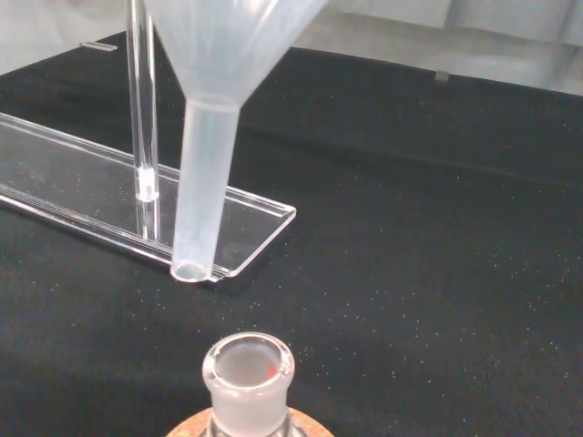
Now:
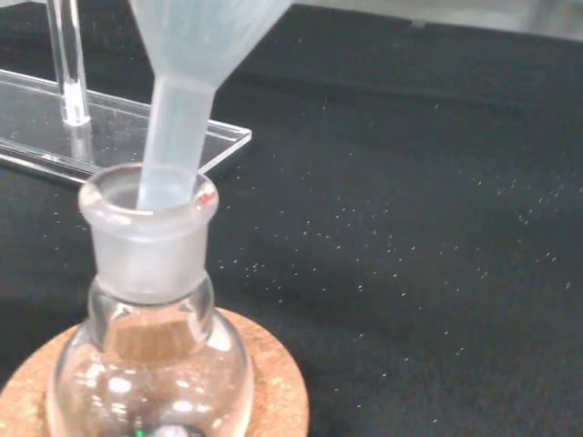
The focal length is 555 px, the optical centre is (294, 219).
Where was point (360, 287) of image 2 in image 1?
[393, 373]
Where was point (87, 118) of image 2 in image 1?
[157, 194]
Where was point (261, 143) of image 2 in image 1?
[304, 217]
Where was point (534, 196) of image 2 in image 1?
[542, 280]
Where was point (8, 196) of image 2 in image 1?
[98, 273]
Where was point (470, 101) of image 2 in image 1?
[489, 171]
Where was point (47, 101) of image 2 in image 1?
[123, 174]
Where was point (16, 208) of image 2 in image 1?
[107, 287]
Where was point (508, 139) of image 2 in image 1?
[522, 216]
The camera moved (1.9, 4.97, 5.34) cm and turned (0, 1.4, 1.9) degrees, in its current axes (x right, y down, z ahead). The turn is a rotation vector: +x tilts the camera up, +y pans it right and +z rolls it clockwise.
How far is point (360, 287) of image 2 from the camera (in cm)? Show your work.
In image 1: (393, 373)
Lens distortion: small
Without the rotation = (393, 373) rotated by (0, -1.4, -1.9) degrees = (384, 369)
Disparity in y = 369 - 287 = 82 px
Pixels from centre = 369 - 219 = 150 px
Depth = (focal length * move down - pixels from centre * move ahead) / disparity = (555 * 4.97 - 150 * 5.34) / 82 = (2758.35 - 801) / 82 = 1957.35 / 82 = 23.9 cm
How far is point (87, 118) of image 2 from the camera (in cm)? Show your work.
In image 1: (157, 194)
Lens distortion: small
Without the rotation = (157, 194) rotated by (0, -1.4, -1.9) degrees = (142, 199)
Disparity in y = 199 - 118 = 81 px
Pixels from centre = 199 - 219 = -20 px
Depth = (focal length * move down - pixels from centre * move ahead) / disparity = (555 * 4.97 - (-20) * 5.34) / 81 = (2758.35 - (-106.8)) / 81 = 2865.15 / 81 = 35.4 cm
